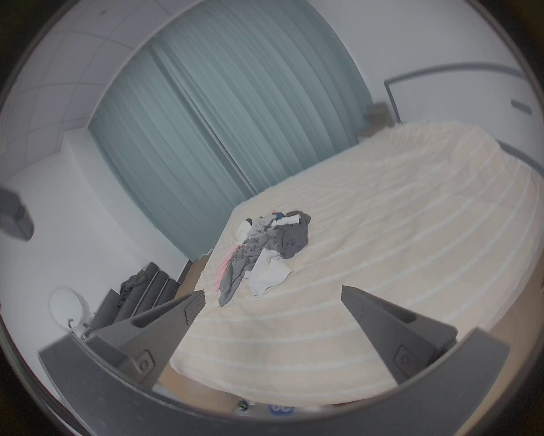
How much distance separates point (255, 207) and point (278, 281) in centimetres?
82.4

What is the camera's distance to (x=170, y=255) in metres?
1.93

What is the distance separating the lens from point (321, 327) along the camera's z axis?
0.30 metres

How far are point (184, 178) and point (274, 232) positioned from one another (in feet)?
4.97

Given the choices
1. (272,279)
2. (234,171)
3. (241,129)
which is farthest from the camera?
(234,171)

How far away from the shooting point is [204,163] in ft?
4.90

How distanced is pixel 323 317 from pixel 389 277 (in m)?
0.19

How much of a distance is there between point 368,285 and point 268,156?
1457 millimetres

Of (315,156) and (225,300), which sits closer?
(225,300)

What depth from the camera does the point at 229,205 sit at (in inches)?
69.07

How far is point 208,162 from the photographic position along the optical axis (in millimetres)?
1486

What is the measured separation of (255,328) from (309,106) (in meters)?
1.74

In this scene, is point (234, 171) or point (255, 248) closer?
point (255, 248)

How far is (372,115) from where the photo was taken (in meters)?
1.19

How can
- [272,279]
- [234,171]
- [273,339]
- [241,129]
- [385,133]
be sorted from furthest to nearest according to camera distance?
[234,171], [241,129], [385,133], [272,279], [273,339]

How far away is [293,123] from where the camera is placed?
1.31 meters

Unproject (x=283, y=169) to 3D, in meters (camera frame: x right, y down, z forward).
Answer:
(0.138, -0.533, 1.550)

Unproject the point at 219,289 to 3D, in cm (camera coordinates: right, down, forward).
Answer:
(-24.6, 33.3, 63.1)

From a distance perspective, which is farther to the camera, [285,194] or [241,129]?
[241,129]

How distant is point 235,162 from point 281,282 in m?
1.37

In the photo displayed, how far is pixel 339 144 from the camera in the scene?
141.5 centimetres

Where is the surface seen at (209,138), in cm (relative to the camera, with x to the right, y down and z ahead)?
(-65.0, -84.3, 135.2)

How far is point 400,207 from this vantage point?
40.7 cm
